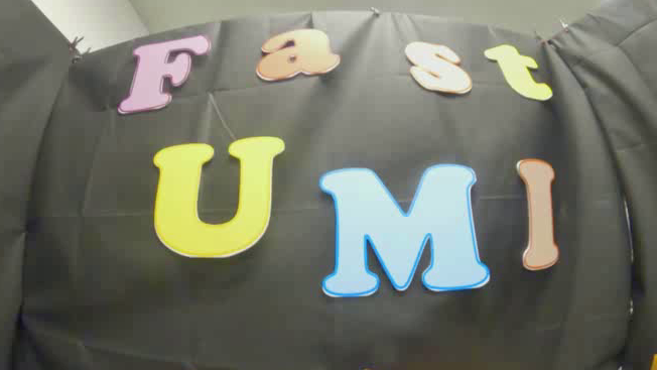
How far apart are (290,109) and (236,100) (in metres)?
0.174

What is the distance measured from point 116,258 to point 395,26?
1.212 metres

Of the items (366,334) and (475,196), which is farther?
(475,196)

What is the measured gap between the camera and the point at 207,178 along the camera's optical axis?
79.3 centimetres

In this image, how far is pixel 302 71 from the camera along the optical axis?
942 mm

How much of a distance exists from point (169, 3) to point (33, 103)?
2.439m

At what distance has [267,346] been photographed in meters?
0.617

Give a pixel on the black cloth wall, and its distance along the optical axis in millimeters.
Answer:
[278,327], 635 millimeters

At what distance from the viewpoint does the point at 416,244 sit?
701 millimetres

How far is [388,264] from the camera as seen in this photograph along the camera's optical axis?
2.243ft

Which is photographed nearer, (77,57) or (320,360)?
(320,360)

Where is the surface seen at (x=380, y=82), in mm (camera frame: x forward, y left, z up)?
(889, -157, 340)

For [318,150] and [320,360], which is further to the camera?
[318,150]

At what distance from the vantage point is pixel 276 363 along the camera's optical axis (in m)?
0.603

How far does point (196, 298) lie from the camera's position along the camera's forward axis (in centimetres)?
65.7

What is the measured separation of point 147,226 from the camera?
0.736 metres

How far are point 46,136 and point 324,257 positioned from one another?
3.676ft

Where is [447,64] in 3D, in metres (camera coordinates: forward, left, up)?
(0.927, -0.394, 0.450)
